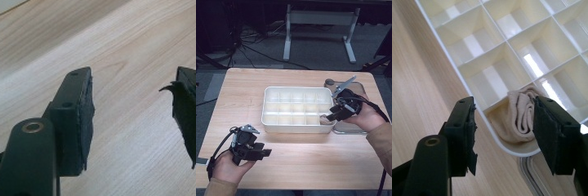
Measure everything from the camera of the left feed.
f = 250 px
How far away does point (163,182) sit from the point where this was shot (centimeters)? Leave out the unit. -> 19.2
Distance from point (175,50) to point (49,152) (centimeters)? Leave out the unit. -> 18.8
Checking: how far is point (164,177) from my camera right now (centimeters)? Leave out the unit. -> 19.3
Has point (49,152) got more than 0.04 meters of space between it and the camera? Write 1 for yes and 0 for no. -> 1
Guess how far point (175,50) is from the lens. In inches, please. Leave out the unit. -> 8.8
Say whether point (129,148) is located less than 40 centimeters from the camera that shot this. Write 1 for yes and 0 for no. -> 1
